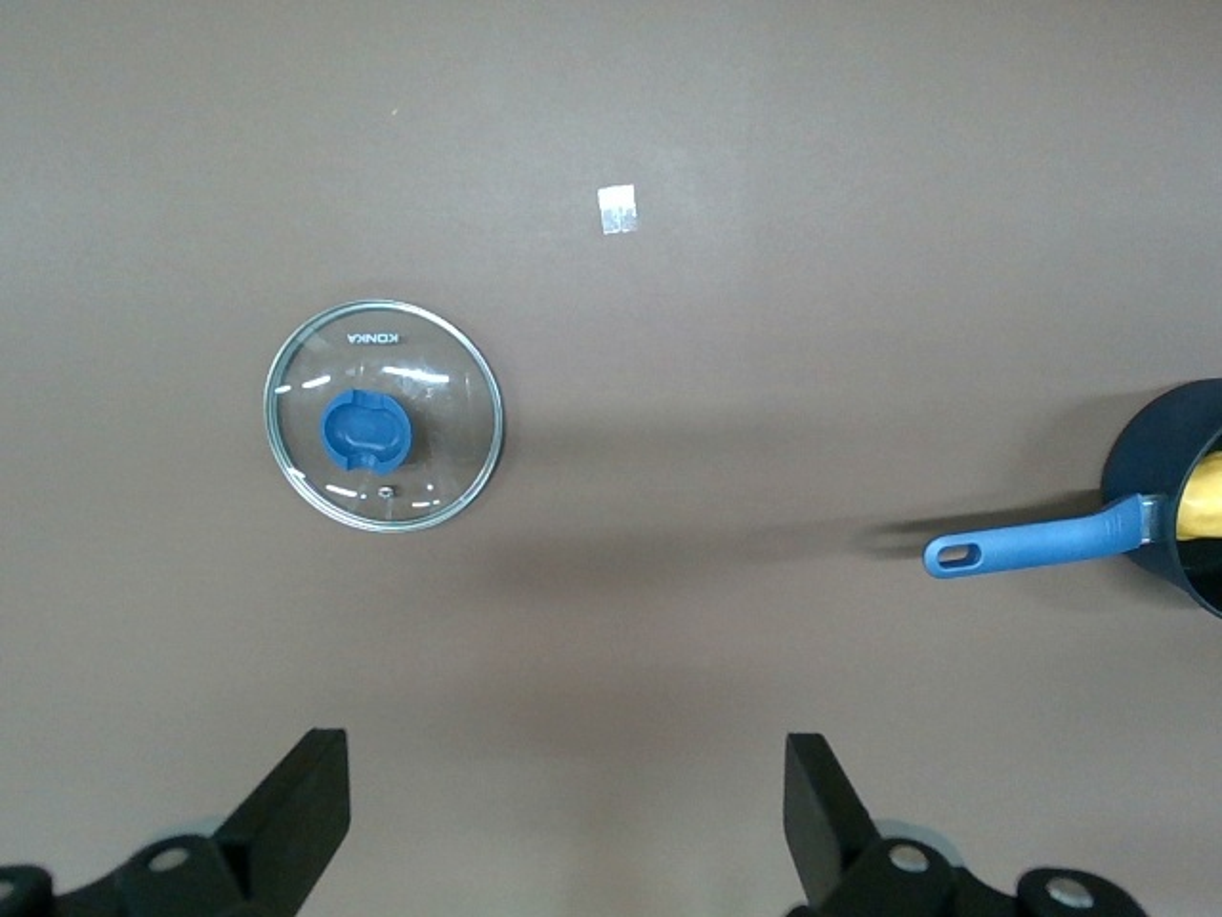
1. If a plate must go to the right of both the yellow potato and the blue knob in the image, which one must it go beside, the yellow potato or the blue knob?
the yellow potato
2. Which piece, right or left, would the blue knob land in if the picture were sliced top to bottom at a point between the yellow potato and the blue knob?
left
